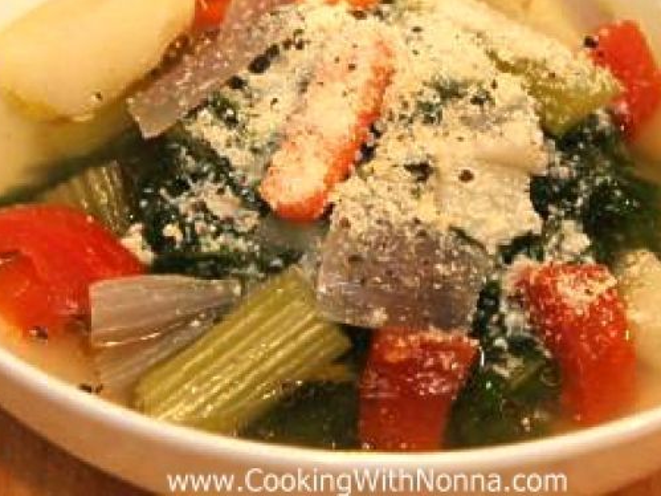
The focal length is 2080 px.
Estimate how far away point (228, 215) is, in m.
0.346
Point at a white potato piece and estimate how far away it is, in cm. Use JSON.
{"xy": [92, 39], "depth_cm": 37.6}
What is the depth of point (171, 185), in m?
0.356
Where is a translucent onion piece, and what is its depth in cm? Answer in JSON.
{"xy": [223, 44], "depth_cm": 37.3}
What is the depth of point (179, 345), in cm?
33.3
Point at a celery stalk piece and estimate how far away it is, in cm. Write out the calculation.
Position in the image: (245, 360)
Edges: (152, 415), (319, 314)
Span in the image = sqrt((319 - 152)^2 + (415 - 314)^2) = 195 px
Actual span ≈ 3.1 cm
Distance from the camera = focal length * actual span / span in the image = 2080 * 3.1 / 195 = 33.1 cm
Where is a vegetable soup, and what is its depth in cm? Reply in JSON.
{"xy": [370, 188], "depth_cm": 33.8}
